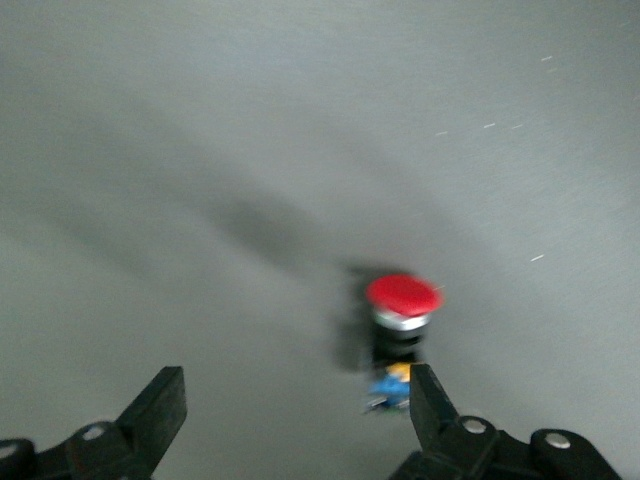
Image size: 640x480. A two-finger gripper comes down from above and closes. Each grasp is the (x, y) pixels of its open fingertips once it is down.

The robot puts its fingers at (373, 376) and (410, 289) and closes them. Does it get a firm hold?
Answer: No

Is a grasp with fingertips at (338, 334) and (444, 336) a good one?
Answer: Yes

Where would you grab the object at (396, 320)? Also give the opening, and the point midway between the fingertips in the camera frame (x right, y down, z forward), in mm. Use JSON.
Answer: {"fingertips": [[348, 335], [433, 336]], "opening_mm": 52, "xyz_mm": [42, 56, 239]}

